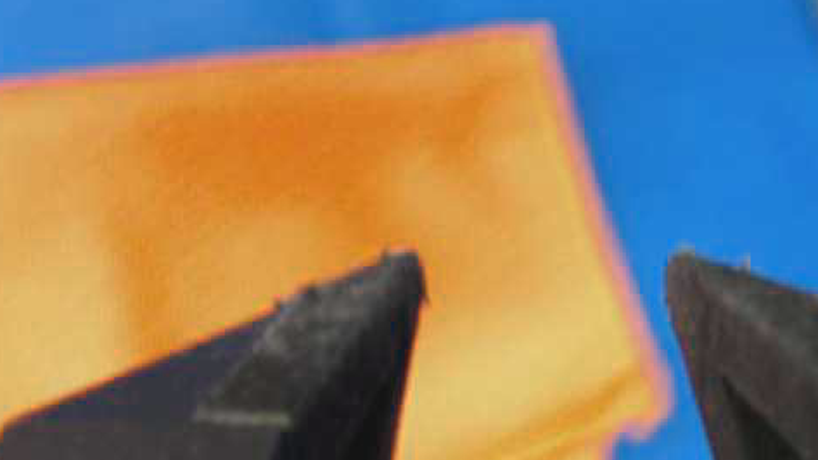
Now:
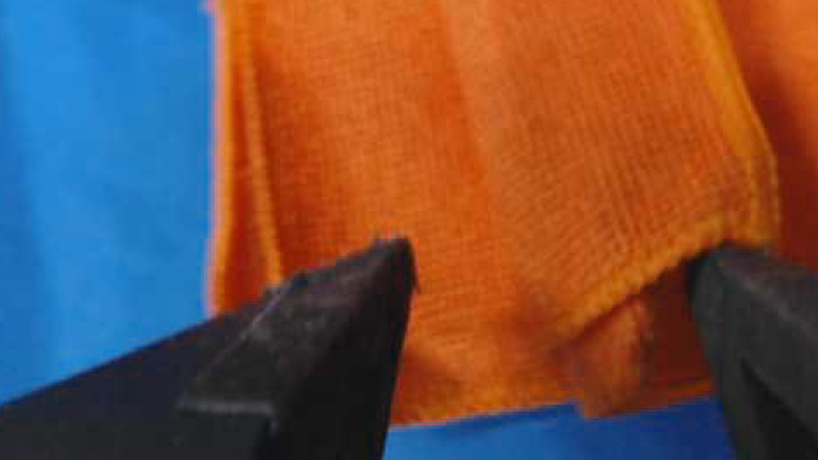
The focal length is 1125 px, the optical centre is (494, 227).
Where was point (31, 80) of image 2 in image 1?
out of view
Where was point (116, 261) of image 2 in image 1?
out of view
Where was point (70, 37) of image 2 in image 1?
out of view
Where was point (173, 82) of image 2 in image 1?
out of view
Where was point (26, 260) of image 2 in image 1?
out of view
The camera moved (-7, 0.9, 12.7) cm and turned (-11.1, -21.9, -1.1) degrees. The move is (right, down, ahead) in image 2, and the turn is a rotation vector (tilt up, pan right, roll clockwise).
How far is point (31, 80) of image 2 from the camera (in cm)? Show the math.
Same point in image 1: out of view, so can't triangulate
Estimated depth: about 22.0 cm
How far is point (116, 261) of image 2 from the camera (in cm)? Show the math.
Same point in image 1: out of view, so can't triangulate
Estimated depth: about 21.0 cm
